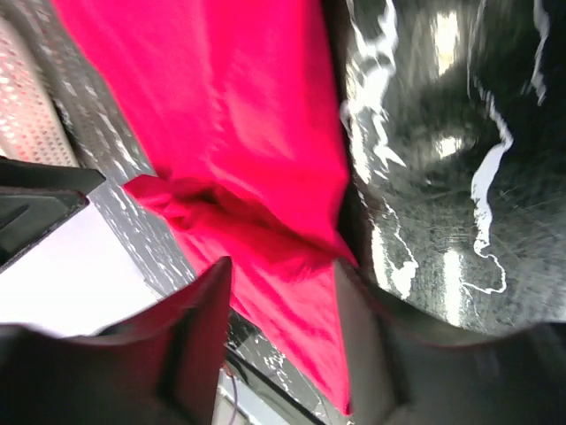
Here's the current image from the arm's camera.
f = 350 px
the red shirt located at (222, 116) sideways correction ... 3.2cm to the left
TCP to the red shirt located at (222, 116) along tool axis ... 7.8cm
